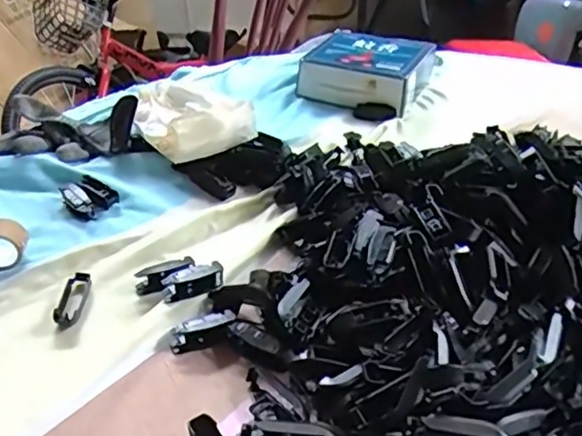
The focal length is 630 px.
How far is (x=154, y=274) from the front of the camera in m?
0.481

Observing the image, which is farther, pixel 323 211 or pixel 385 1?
pixel 385 1

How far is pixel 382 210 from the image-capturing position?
1.690ft

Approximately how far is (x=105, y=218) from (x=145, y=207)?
0.127 feet

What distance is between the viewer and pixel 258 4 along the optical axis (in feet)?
5.843

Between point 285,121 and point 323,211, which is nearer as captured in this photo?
point 323,211

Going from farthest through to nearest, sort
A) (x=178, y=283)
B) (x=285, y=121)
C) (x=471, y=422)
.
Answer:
(x=285, y=121) → (x=178, y=283) → (x=471, y=422)

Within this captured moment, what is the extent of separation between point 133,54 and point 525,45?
61.57 inches

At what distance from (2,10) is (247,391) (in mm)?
2272

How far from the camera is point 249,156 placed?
24.93 inches

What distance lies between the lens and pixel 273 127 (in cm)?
74.8

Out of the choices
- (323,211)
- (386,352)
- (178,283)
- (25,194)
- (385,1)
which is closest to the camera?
(386,352)

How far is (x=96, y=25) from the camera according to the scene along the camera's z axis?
7.566 ft

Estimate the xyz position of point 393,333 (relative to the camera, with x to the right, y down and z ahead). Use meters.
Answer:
(0.067, 0.076, 0.419)

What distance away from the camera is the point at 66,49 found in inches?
89.59

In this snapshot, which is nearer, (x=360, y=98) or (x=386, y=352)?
(x=386, y=352)

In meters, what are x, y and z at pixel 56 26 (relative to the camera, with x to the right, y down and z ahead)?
(-0.840, -0.689, 2.198)

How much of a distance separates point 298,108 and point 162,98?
18.9 cm

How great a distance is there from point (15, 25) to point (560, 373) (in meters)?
2.324

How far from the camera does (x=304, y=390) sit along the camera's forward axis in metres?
0.405

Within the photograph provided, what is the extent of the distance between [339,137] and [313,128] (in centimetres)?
4.2

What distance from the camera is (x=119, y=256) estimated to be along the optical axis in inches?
20.04

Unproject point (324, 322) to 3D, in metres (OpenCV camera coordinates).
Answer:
(0.023, 0.072, 0.434)
